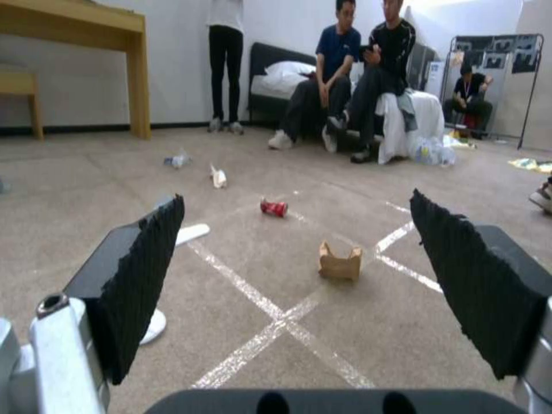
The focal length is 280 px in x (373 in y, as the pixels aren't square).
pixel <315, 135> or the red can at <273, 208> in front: red can at <273, 208>
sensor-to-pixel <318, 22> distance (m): 4.50
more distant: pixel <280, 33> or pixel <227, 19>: pixel <280, 33>
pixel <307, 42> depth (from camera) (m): 4.40
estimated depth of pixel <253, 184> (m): 1.76
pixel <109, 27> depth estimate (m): 2.27
